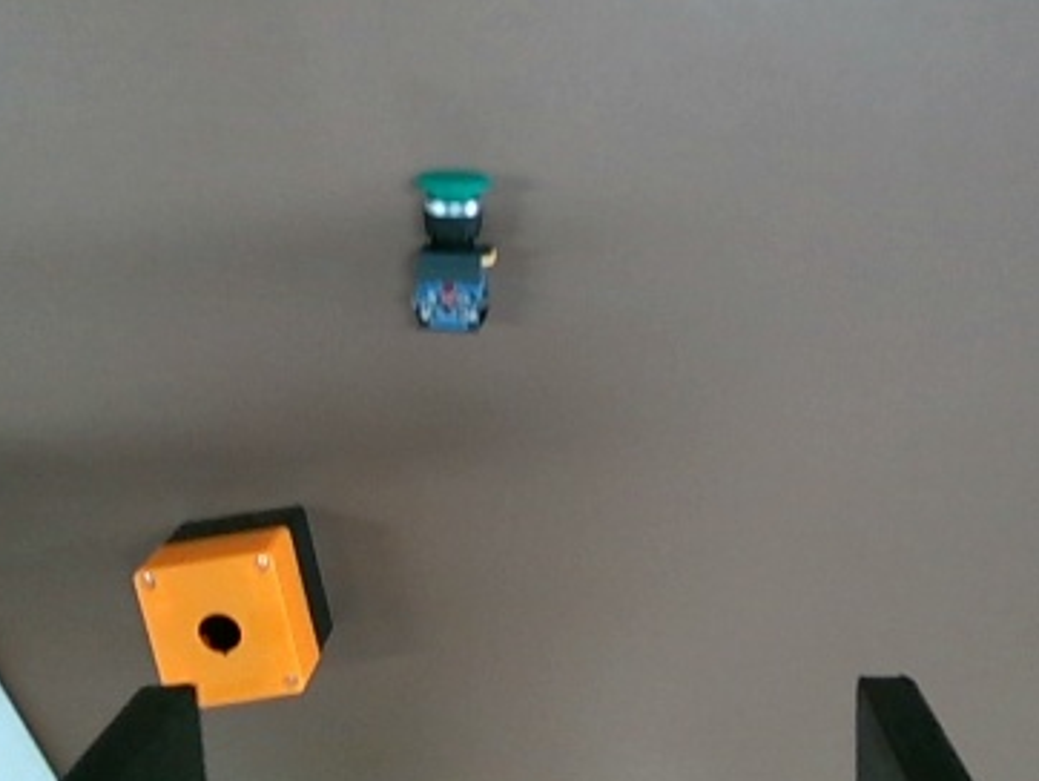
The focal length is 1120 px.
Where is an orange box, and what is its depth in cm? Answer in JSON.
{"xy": [231, 592], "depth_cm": 55.5}
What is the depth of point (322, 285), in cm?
58.6
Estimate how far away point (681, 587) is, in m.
0.620
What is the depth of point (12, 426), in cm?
60.3
